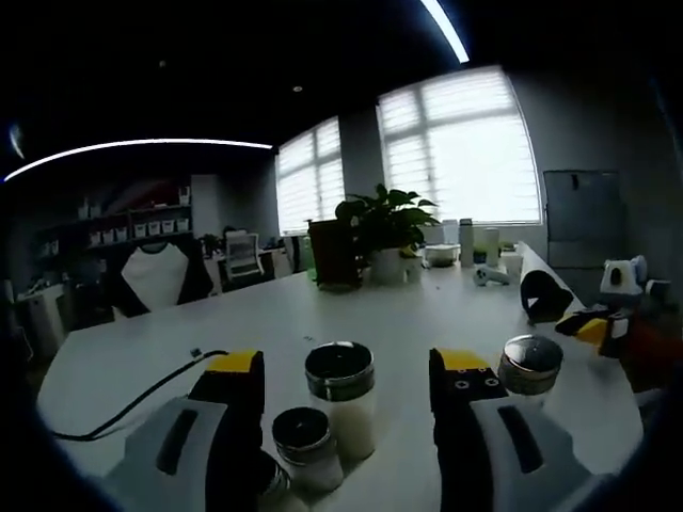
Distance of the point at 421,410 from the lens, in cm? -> The point at 421,410 sits about 21.4 centimeters away.
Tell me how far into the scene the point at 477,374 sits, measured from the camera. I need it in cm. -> Estimated at 7.2 centimeters.
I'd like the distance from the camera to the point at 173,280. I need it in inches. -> I'd say 27.9 inches.
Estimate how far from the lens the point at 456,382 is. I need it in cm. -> It's about 7.1 centimeters away.
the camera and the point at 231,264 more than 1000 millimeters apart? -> Yep.
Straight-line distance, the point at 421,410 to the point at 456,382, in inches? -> approx 8.2 inches
